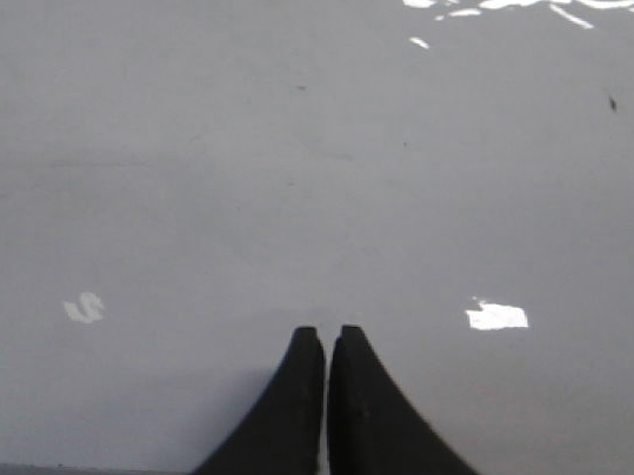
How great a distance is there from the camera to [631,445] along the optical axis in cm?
14.1

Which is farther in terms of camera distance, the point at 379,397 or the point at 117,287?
the point at 117,287

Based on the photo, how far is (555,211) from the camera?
14.4 centimetres

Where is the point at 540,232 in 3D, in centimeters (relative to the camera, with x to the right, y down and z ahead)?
(5.6, -0.1, 14.4)

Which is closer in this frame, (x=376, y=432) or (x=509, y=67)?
(x=376, y=432)

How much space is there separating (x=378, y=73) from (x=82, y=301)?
9.4 cm

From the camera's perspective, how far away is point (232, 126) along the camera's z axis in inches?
5.87

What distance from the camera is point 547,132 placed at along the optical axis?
0.475 feet

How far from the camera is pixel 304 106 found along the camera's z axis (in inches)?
5.84

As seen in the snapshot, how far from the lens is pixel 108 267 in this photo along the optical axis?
149mm

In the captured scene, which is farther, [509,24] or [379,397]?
[509,24]

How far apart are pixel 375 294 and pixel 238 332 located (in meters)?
0.036

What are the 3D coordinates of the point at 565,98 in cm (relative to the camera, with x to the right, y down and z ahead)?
(6.3, -3.5, 14.5)

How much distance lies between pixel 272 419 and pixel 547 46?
0.393 ft

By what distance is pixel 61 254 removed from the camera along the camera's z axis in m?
0.149

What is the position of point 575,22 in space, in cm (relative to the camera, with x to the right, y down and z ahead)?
(6.7, -5.6, 14.8)

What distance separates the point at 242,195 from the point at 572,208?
83mm

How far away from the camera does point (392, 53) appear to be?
0.148 m

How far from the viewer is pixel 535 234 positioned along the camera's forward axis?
0.144 m

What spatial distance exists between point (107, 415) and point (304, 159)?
7.9 cm

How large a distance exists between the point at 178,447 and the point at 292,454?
0.271ft
